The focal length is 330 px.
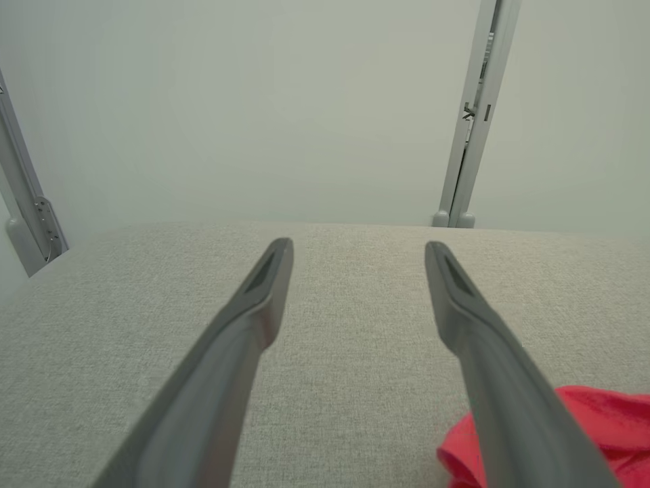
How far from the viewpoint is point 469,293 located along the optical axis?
84 mm

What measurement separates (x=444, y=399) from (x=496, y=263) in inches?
8.15

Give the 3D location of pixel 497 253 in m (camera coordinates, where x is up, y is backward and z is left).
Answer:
(-0.012, -0.401, -0.217)

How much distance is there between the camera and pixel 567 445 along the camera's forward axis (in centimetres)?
5.1

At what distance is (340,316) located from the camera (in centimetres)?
29.8

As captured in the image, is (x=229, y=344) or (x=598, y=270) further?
(x=598, y=270)

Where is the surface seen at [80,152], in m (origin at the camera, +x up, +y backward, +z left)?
(0.207, -0.758, 0.547)

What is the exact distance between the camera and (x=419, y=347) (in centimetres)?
26.9

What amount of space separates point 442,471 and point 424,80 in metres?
0.686

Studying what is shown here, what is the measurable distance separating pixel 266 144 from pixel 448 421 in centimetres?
66.2

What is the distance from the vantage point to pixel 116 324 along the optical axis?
29.5 cm

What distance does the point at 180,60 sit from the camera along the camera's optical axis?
657mm

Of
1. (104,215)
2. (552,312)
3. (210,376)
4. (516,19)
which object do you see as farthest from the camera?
(104,215)

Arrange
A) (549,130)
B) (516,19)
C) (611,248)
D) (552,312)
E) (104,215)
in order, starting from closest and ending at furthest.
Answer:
(552,312), (611,248), (516,19), (549,130), (104,215)

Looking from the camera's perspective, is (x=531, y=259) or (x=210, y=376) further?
(x=531, y=259)

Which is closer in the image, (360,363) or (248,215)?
(360,363)

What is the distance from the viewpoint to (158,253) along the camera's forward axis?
1.305 ft

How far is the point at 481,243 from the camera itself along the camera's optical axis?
426mm

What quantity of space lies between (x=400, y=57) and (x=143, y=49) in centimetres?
50.8

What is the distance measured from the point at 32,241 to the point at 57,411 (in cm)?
70.1

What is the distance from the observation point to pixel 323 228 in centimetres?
45.5

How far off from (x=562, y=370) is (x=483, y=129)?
610mm

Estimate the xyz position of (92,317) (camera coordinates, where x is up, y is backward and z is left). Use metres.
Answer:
(-0.065, -0.304, 0.206)
